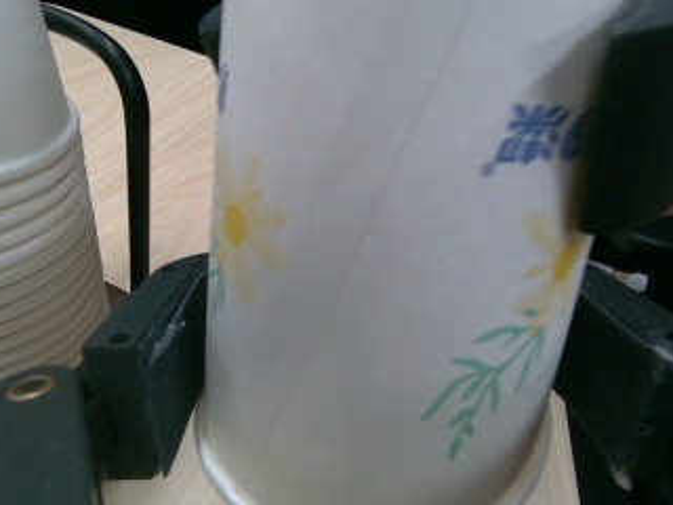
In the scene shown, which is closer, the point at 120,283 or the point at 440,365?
the point at 440,365

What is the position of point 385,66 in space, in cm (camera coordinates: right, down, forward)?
(0.4, -1.7, 4.2)

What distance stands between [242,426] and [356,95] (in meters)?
0.049

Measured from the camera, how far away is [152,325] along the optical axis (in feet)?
0.217

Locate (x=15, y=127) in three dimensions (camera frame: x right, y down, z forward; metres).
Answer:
(-0.069, -0.027, 0.097)

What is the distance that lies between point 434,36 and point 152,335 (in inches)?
2.07

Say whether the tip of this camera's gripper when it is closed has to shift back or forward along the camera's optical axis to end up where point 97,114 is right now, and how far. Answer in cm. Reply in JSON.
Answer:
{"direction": "forward", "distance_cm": 23.9}

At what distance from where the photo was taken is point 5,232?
103 mm

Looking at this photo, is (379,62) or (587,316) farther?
(587,316)

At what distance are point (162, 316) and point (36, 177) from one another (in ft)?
0.205

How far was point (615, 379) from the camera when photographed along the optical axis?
0.066m

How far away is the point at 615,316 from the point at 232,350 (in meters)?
0.055

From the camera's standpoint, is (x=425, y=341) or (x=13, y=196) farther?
(x=13, y=196)

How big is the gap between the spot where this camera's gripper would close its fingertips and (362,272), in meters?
0.064

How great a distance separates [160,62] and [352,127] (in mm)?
502

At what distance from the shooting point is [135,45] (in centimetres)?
49.4

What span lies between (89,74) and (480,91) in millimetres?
460

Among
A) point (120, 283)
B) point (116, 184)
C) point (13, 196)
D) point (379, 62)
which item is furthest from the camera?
point (116, 184)

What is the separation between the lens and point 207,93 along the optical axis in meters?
0.438

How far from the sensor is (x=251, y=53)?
0.048 m

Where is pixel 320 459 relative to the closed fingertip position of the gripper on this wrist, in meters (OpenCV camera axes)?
(-0.010, 0.020, -0.052)

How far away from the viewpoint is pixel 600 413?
0.225 ft

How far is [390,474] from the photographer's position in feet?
0.199

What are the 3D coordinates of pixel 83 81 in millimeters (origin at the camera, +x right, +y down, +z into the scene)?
(-223, -151, 394)

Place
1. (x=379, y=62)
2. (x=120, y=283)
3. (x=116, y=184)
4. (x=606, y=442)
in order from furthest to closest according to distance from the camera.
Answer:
(x=116, y=184) > (x=120, y=283) > (x=606, y=442) > (x=379, y=62)

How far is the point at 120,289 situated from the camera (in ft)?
0.730

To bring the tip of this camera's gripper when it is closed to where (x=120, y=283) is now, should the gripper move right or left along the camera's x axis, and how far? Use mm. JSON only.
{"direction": "left", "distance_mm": 116}
